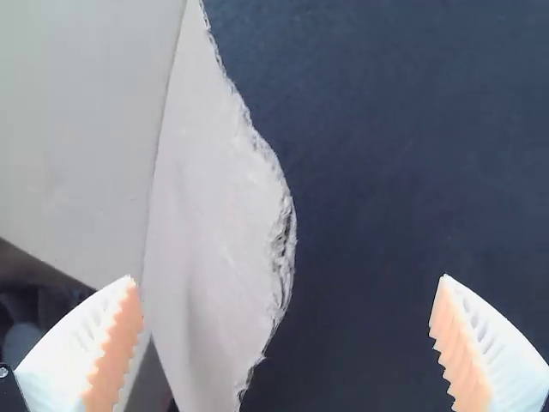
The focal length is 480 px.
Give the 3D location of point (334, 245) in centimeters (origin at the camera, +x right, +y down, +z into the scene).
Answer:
(3.1, 1.7, 27.5)

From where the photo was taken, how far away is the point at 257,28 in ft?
1.039

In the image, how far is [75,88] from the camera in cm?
14.9

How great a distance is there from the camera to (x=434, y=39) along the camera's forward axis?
31.1 centimetres

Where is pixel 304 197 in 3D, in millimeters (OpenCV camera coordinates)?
(14, -11, 283)

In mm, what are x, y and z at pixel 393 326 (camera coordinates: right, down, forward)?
(65, 64, 262)

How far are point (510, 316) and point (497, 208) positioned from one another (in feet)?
0.232

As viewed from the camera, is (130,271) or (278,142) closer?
(130,271)

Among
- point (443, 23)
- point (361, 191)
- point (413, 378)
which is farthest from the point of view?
point (443, 23)

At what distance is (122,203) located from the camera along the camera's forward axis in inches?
6.53

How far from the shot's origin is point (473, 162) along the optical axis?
0.936 ft

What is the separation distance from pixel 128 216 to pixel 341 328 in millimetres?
147

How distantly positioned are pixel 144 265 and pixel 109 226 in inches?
0.81

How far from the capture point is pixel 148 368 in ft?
0.602

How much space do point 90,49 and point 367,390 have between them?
22.6cm

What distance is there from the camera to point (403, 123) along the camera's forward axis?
0.294m

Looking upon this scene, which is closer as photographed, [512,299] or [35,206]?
[35,206]

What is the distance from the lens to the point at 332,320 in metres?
0.264

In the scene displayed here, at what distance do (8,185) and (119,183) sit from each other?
0.217 ft

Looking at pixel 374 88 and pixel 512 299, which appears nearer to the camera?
pixel 512 299

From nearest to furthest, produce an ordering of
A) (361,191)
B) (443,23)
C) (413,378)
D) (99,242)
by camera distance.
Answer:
(99,242) → (413,378) → (361,191) → (443,23)

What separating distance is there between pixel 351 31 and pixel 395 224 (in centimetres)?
14.4

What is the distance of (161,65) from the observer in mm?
139
